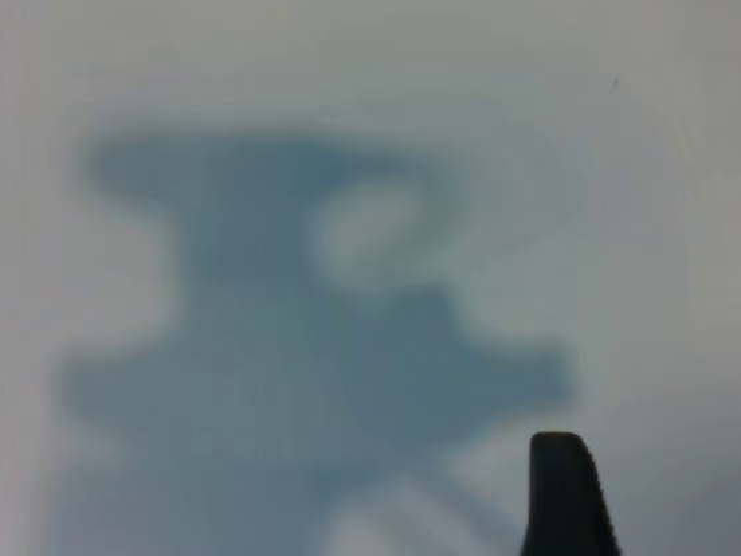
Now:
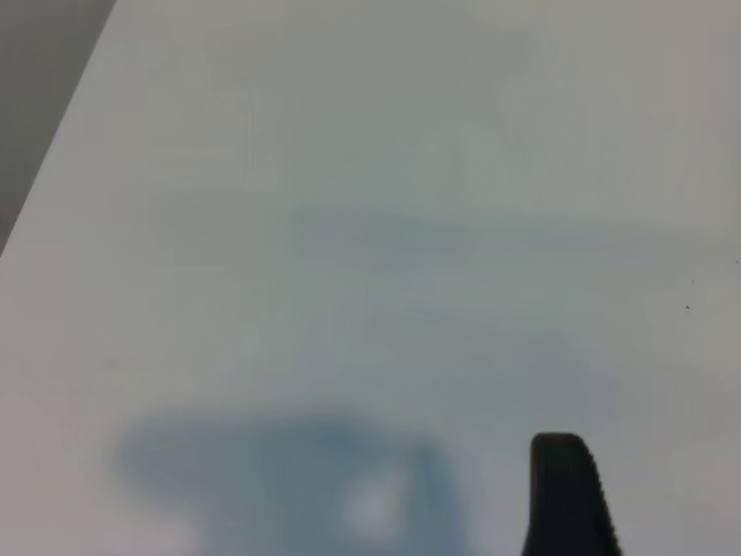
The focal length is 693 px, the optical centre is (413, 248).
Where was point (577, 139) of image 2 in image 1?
out of view
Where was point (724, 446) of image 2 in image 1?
[690, 324]
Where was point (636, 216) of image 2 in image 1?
[576, 41]
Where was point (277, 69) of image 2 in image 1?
out of view
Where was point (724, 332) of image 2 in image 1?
[688, 182]
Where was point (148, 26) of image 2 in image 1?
out of view
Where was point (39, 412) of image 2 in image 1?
out of view
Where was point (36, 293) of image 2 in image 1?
out of view
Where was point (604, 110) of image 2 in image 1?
out of view
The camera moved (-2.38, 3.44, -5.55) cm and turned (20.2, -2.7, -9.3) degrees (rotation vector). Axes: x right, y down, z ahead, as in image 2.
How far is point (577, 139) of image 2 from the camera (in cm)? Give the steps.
Same point in image 1: out of view, so can't triangulate
Depth by eye ≈ 28.8 cm
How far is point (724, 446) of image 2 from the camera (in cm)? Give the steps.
Same point in image 1: (690, 324)
Lens distortion: small
With the camera's turn undone = (690, 324) rotated by (-20.2, 2.7, 9.3) degrees = (726, 653)
Disparity in y = 653 − 446 = 207 px
Pixels from centre = 653 − 248 = 405 px
Depth = (focal length × move down − pixels from centre × move ahead) / disparity = (693 × 3.44 − 405 × (-5.55)) / 207 = (2383.92 − (-2247.75)) / 207 = 4631.67 / 207 = 22.4 cm
